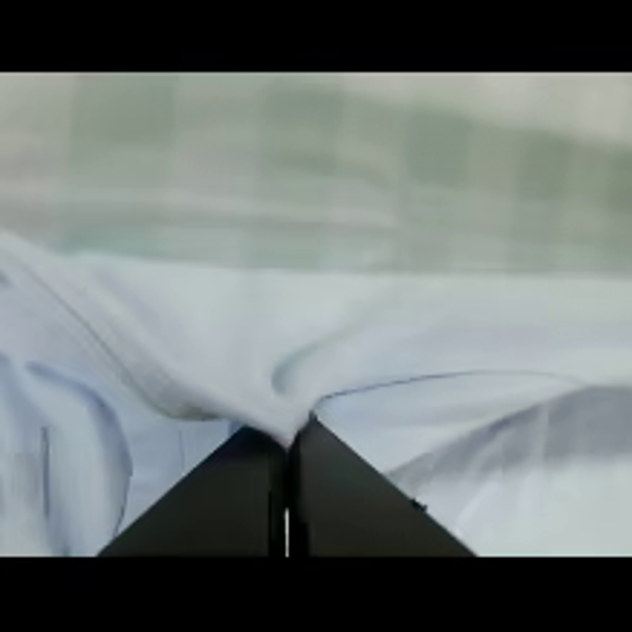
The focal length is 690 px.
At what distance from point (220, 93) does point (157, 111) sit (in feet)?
0.093

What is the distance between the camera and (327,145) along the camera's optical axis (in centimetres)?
31.6

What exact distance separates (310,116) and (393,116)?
45 millimetres

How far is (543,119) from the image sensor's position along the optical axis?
0.378 metres

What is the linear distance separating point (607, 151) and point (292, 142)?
20.3cm

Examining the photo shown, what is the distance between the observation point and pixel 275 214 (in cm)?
31.1

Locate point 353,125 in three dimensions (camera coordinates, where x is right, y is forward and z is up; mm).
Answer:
(17, 321, 88)

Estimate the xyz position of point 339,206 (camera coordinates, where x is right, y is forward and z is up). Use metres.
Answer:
(0.011, 0.326, 0.051)

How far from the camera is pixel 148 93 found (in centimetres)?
27.2

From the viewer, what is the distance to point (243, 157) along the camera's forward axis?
0.977 feet

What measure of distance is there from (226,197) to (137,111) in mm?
51

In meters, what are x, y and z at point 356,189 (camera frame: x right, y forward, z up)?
(0.019, 0.328, 0.060)

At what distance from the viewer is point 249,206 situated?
0.996 feet

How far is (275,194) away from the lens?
0.308 meters

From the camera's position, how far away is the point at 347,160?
32.3 centimetres

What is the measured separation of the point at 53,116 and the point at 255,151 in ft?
0.275

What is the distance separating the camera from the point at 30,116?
25.2 centimetres
